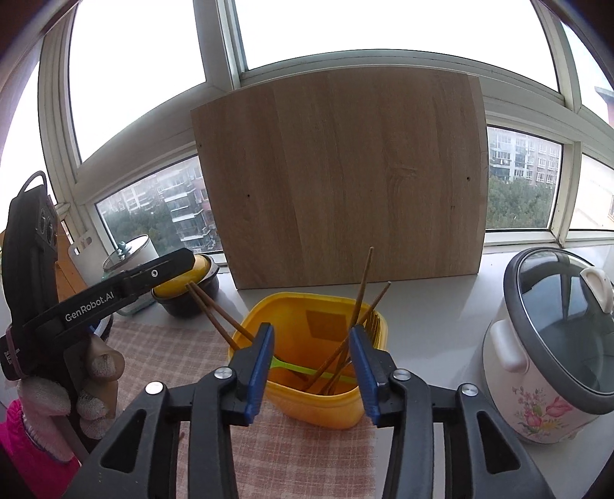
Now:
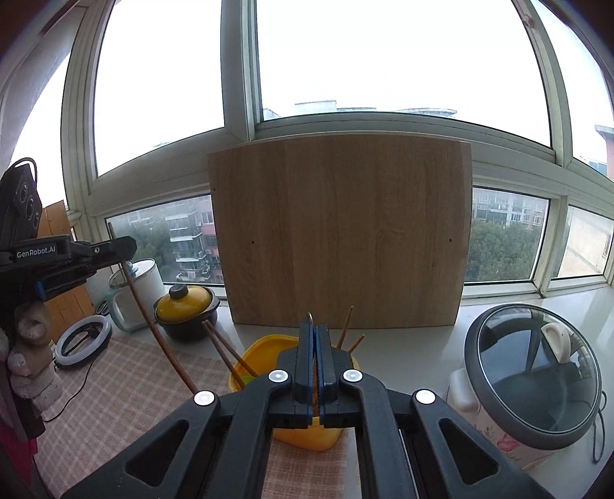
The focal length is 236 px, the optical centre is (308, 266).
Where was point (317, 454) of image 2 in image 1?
[341, 432]
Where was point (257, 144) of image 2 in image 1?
[243, 91]
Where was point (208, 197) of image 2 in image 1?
[196, 158]
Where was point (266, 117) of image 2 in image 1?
[250, 66]
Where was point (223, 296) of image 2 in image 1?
[224, 262]
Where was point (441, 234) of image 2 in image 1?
[457, 172]
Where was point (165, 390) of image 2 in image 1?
[168, 374]
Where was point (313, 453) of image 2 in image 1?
[337, 432]
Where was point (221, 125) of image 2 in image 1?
[203, 80]
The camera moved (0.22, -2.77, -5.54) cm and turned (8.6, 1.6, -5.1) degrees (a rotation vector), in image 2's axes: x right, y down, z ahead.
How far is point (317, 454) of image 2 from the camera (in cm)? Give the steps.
Match in image 1: (341, 432)
Lens distortion: too large to triangulate
Depth by eye ≈ 26.4 cm
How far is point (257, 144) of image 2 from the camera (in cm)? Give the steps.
Match in image 1: (243, 91)
Lens distortion: too large to triangulate
Depth by eye ≈ 41.7 cm
